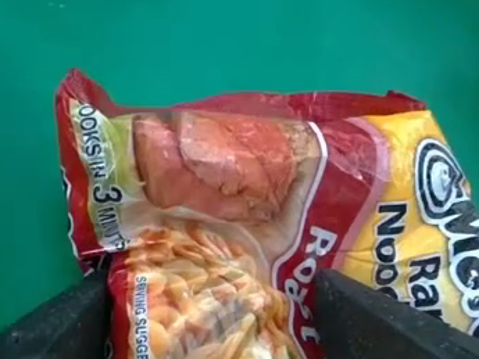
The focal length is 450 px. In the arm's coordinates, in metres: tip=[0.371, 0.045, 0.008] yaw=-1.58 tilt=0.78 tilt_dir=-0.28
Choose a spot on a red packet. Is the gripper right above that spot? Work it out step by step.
Red packet: at (239, 234)
Where the gripper would land: (216, 289)
Error right in the picture ≈ 0.000 m
Error up in the picture ≈ 0.009 m
Picture right, in the arm's axes = (cos(yaw), sin(yaw)) = (cos(-1.58), sin(-1.58)) = (-0.009, -1.000)
Picture up, in the arm's axes = (-sin(yaw), cos(yaw)) = (1.000, -0.009)
Move = error right · picture right + error up · picture up = 0.000 · (-0.009, -1.000) + 0.009 · (1.000, -0.009) = (0.009, 0.000) m
New position = tip + move = (0.371, 0.045) + (0.009, 0.000) = (0.380, 0.045) m
Length of the move = √(0.009² + 0.000²) = 0.009 m
Lined up (within 0.02 m)? 0.009 < 0.02, so yes
